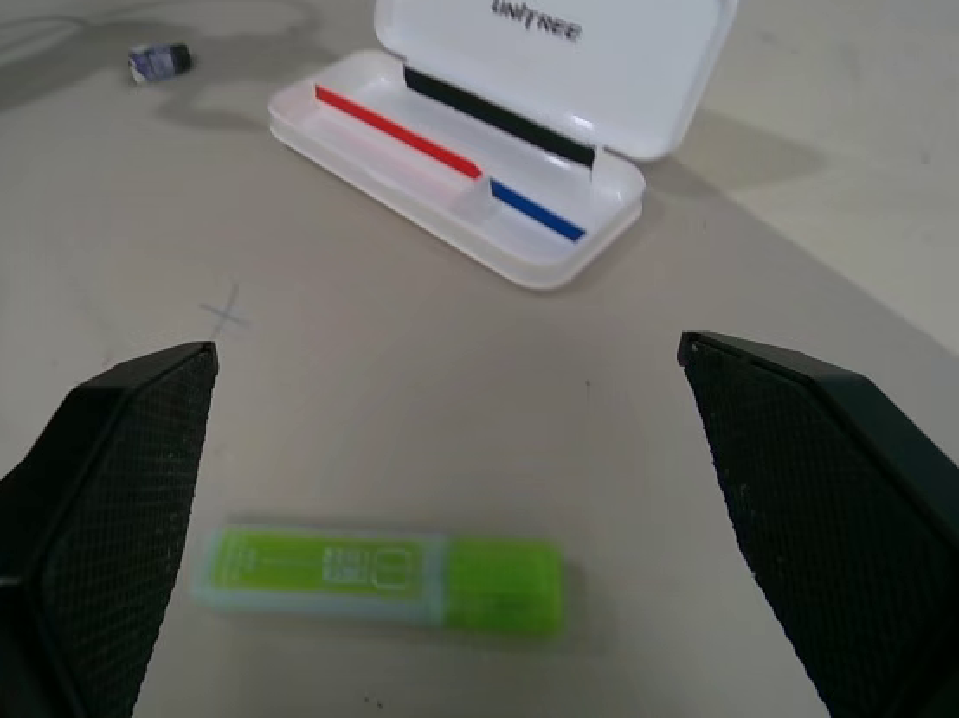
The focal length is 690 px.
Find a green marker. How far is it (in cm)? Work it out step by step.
Position in the image: (471, 583)
Edges: (209, 560), (559, 589)
Span in pixels = √((559 − 209)² + (589 − 560)²) = 351 px
Actual span ≈ 10.5 cm
Distance = focal length × actual span ÷ span in pixels = 690 × 10.5 ÷ 351 = 20.6 cm
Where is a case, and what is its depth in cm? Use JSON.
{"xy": [556, 42], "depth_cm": 32.9}
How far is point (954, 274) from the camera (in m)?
0.274
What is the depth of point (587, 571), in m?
0.198
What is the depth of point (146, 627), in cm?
7.3
